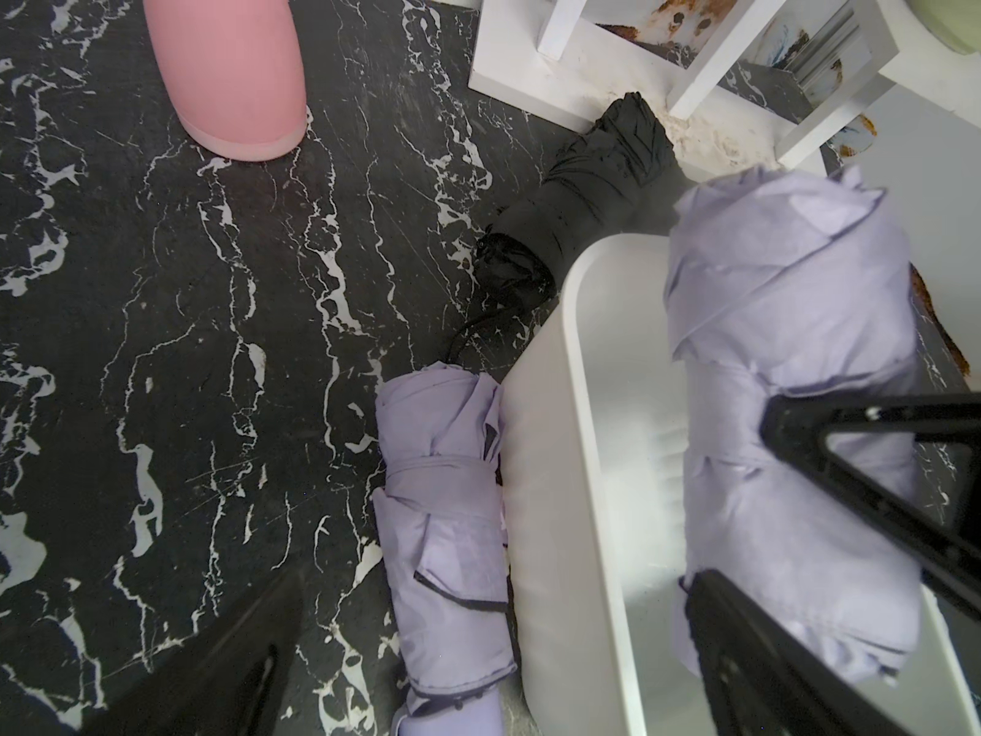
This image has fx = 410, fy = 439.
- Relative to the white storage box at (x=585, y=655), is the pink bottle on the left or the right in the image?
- Left
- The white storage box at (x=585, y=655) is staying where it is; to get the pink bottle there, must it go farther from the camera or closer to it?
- Closer
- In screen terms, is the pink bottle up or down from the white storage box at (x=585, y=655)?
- Up
